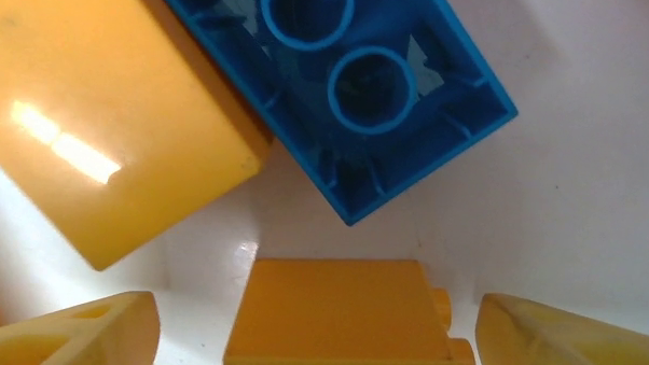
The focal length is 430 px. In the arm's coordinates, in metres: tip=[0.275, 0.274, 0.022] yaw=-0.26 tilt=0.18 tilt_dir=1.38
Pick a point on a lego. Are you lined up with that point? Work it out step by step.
Lego: at (313, 1)
Where the gripper would land: (318, 313)
Error right in the picture ≈ -0.002 m
Error up in the picture ≈ 0.065 m
Picture right, in the arm's axes = (cos(yaw), sin(yaw)) = (cos(-0.26), sin(-0.26)) = (0.966, -0.257)
Picture up, in the arm's axes = (-sin(yaw), cos(yaw)) = (0.257, 0.966)
Move = error right × picture right + error up × picture up = -0.002 × (0.966, -0.257) + 0.065 × (0.257, 0.966) = (0.015, 0.063) m
Goal = tip + move = (0.275, 0.274) + (0.015, 0.063) = (0.290, 0.337) m
Length of the move = √(0.015² + 0.063²) = 0.065 m
Lined up (within 0.02 m)? 0.065 ≥ 0.02, so no
